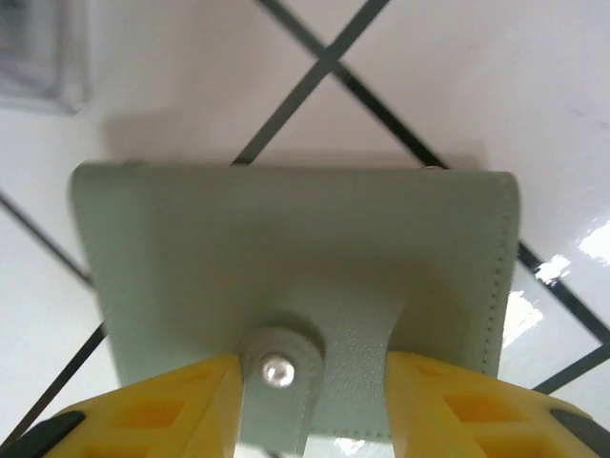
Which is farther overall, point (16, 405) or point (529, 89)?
point (16, 405)

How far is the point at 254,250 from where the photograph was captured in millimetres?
89

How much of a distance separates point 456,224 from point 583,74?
1.68 inches

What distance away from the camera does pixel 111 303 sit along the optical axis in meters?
0.102

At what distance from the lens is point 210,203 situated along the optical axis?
88 millimetres

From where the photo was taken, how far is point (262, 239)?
0.289ft

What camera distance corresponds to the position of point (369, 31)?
0.284ft

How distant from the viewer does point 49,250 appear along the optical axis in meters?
0.122

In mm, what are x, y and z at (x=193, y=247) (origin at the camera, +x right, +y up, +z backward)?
(-27, -4, -92)

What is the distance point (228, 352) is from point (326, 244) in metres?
0.041

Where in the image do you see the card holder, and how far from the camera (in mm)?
(287, 239), 87 mm

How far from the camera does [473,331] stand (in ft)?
0.279

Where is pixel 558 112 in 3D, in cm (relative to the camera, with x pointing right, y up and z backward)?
(5.6, 2.7, -8.3)

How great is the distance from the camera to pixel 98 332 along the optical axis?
126 millimetres

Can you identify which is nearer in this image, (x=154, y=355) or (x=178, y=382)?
(x=178, y=382)

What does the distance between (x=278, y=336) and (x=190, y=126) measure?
60 millimetres

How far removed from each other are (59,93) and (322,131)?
0.076 m
